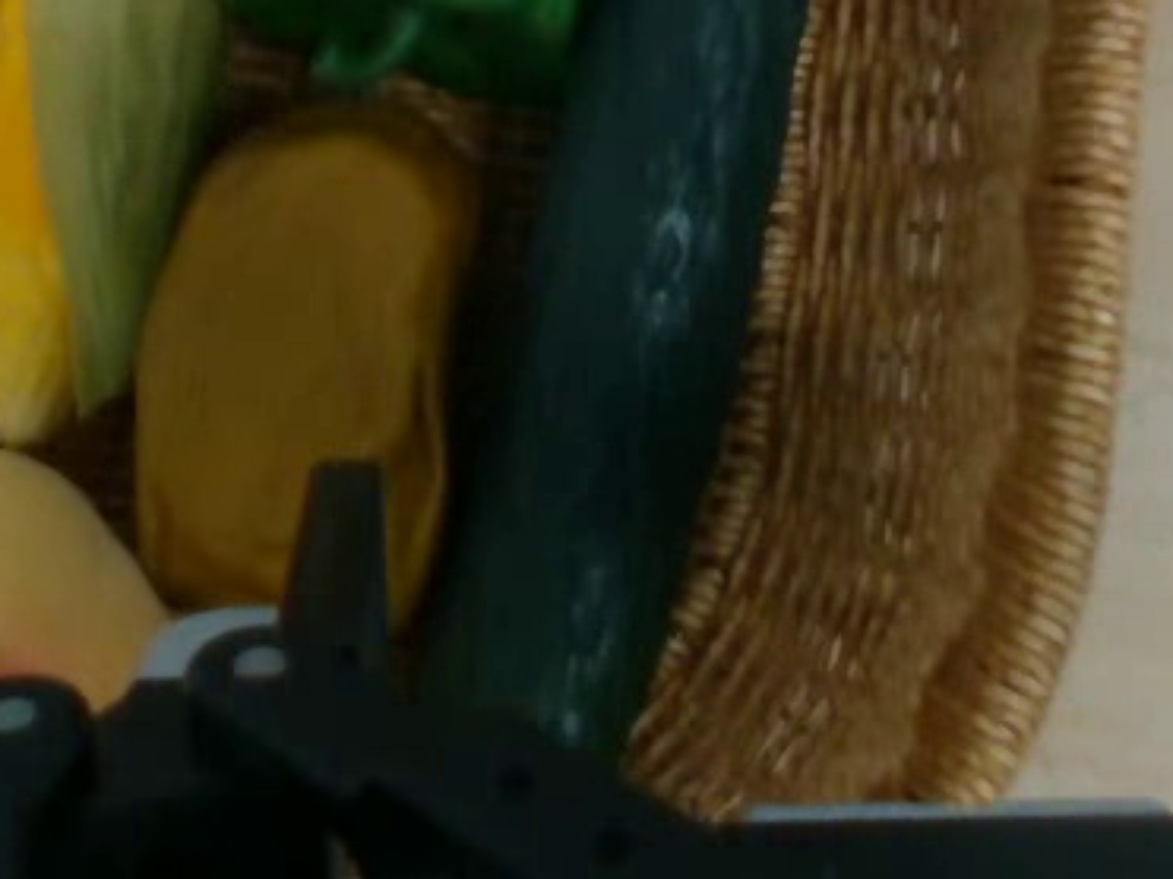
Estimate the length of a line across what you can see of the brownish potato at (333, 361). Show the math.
True size ≈ 5.2 cm
Edges: (142, 338), (447, 375)
Apparent size = √((447 - 142)² + (375 - 338)²) = 307 px
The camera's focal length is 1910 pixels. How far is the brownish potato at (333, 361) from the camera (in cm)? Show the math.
Depth = focal length × true size / apparent size = 1910 × 5.2 / 307 = 32.4 cm
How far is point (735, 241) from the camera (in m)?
0.307
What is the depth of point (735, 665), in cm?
34.2
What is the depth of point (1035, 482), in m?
0.282
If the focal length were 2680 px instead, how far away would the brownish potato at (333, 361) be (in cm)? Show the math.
Depth = focal length × true size / apparent size = 2680 × 5.2 / 307 = 45.4 cm
